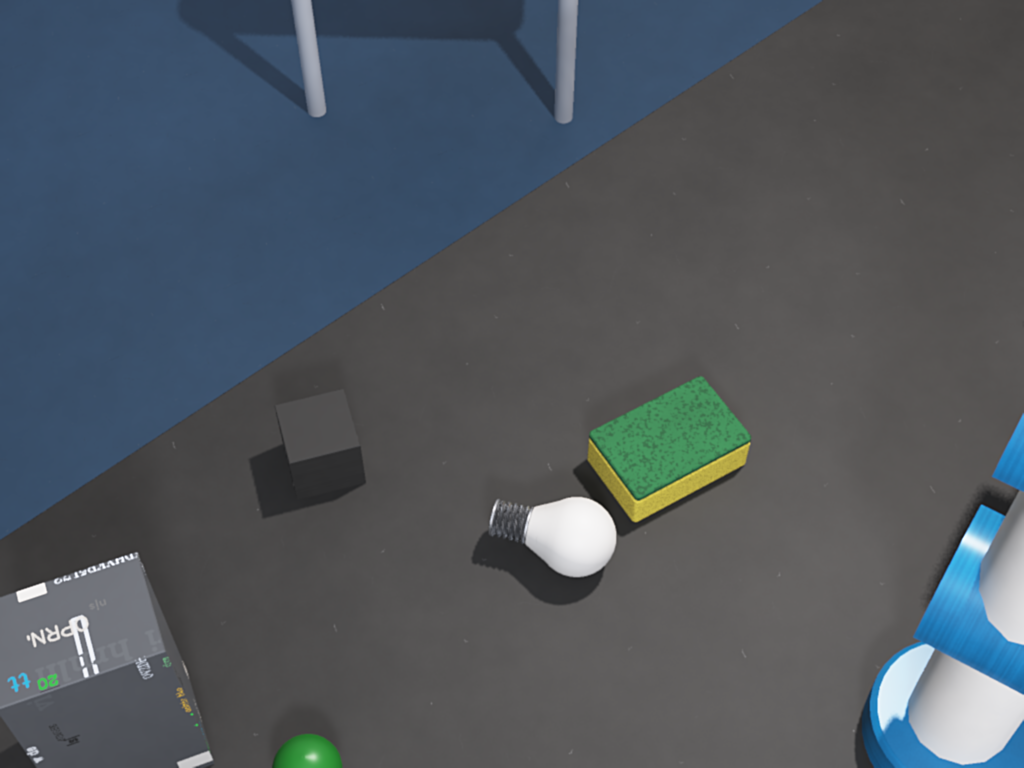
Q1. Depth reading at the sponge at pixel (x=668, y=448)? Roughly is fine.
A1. 1039mm

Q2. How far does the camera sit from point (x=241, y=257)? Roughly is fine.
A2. 2174mm

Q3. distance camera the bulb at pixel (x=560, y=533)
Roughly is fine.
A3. 986mm

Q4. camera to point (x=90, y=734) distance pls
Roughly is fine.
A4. 854mm

